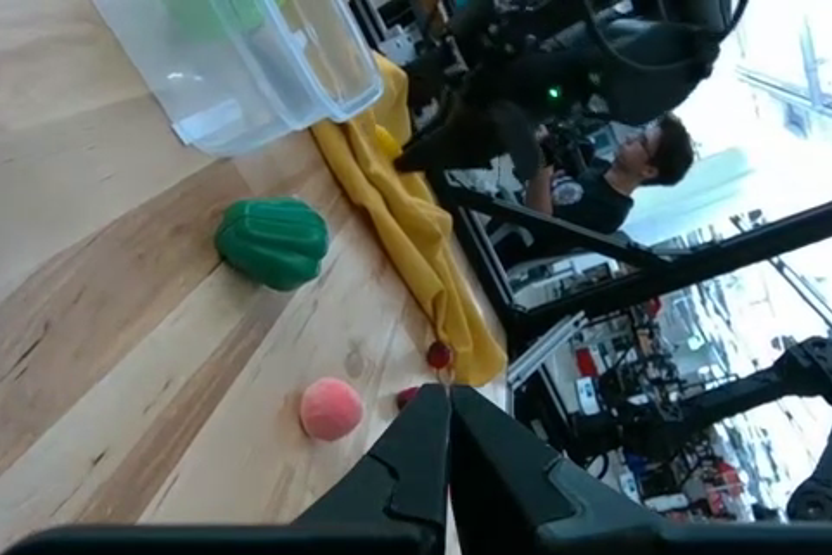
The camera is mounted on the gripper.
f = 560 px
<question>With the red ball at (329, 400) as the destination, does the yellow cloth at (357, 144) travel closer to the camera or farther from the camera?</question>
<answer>closer</answer>
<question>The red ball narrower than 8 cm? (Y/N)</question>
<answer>Y</answer>
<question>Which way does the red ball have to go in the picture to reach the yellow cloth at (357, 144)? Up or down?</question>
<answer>up</answer>
